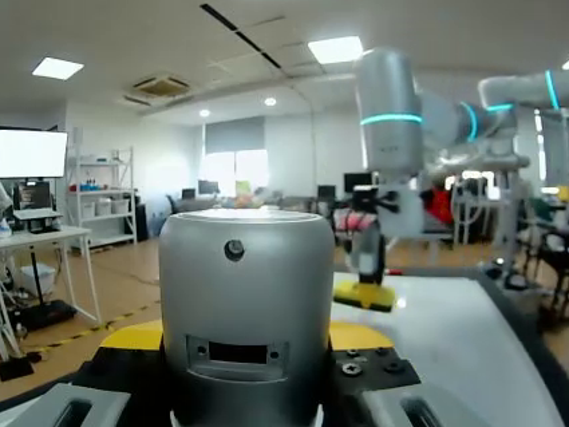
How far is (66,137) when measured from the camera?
5.454ft

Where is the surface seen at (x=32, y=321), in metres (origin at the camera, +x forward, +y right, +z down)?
(1.373, -1.836, 0.858)

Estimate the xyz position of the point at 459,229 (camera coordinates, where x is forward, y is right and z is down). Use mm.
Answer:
(4246, 3054, 305)

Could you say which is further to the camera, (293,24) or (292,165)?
(292,165)

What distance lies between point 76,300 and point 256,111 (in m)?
4.504

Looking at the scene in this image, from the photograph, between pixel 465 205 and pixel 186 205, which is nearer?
pixel 465 205

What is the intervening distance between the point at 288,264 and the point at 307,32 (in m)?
3.202

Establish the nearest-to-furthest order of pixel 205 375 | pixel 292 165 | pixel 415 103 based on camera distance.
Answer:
pixel 205 375
pixel 415 103
pixel 292 165

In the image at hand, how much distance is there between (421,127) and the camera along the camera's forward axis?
15.03 inches

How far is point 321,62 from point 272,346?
3.891 metres

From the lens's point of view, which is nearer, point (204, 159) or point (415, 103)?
point (415, 103)

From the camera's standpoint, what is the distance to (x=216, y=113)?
520.8 centimetres

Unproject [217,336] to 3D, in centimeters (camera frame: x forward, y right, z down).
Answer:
(6.7, -1.7, 3.2)

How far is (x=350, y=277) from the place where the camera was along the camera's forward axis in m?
0.738

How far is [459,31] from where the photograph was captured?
7.148 ft

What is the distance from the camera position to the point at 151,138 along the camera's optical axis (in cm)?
512.7

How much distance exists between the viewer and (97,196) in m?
4.058

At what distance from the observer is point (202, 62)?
3.154 m

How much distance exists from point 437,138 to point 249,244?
47.2cm

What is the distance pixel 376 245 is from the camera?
1.373ft

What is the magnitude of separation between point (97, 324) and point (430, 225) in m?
2.488

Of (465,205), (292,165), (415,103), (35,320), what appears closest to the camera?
(415,103)

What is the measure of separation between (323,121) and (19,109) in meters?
5.821
